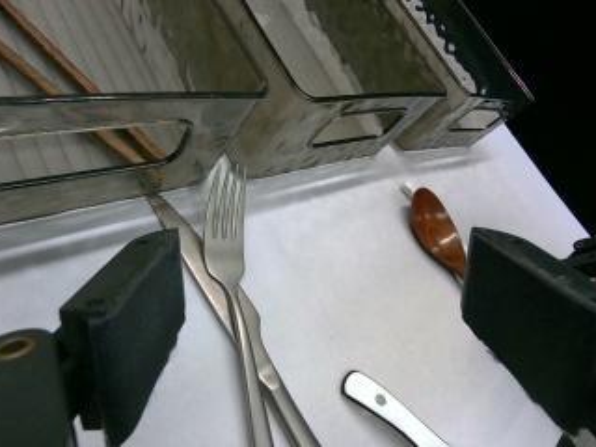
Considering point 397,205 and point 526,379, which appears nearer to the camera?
point 526,379

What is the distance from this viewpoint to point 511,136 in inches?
21.52

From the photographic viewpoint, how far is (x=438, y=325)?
0.29 meters

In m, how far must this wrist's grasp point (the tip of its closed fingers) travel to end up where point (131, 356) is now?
0.06

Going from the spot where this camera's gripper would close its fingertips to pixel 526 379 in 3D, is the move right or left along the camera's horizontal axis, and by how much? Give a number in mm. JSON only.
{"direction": "right", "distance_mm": 38}

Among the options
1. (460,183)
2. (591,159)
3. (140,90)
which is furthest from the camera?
(591,159)

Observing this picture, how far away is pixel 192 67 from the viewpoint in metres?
0.22

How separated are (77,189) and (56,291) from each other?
0.04 meters

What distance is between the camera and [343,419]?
0.21 metres

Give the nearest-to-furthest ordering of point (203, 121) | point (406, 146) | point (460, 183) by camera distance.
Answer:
point (203, 121), point (406, 146), point (460, 183)

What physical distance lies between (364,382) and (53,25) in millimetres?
269

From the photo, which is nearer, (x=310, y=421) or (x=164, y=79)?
(x=310, y=421)

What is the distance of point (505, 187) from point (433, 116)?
17.9cm

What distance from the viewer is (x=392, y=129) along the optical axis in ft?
0.99

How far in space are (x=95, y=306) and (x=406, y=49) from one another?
0.32 meters

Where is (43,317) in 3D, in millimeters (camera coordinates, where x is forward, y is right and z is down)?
(161, -103, 38)

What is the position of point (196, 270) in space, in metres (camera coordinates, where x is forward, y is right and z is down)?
(0.206, -0.052, 0.024)

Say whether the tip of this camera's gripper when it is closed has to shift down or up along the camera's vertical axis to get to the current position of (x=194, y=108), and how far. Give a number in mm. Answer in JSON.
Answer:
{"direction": "up", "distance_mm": 54}

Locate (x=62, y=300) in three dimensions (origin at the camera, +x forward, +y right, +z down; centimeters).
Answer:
(16.7, -9.9, 3.2)

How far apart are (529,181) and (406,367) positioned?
14.33 inches

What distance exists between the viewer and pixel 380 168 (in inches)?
13.49

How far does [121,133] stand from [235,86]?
6.9 cm

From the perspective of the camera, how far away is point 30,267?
16.8cm

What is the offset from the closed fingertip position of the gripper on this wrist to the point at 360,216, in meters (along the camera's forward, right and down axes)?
(0.185, 0.038, -0.012)

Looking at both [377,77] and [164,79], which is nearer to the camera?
[164,79]

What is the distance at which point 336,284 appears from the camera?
25.4 cm

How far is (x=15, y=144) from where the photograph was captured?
7.39 inches
